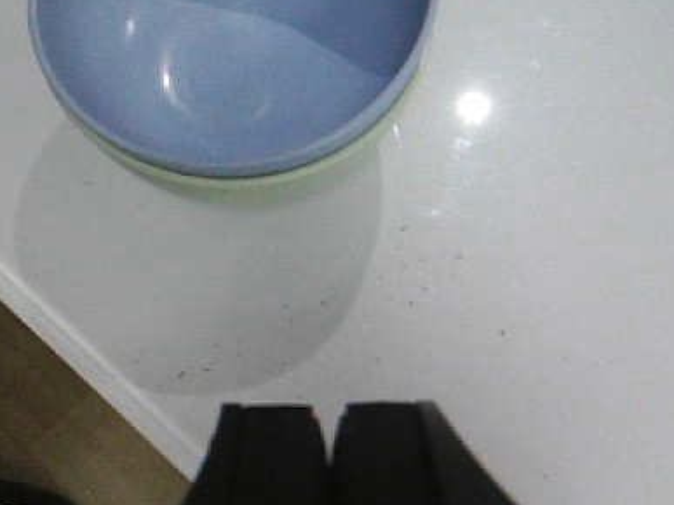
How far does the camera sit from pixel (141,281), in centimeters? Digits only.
31.5
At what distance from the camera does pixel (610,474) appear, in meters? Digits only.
0.284
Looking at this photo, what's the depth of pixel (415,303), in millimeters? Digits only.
308
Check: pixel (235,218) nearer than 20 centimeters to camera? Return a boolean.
false
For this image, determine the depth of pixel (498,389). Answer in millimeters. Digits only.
295
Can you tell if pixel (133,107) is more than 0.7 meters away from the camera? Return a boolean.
false
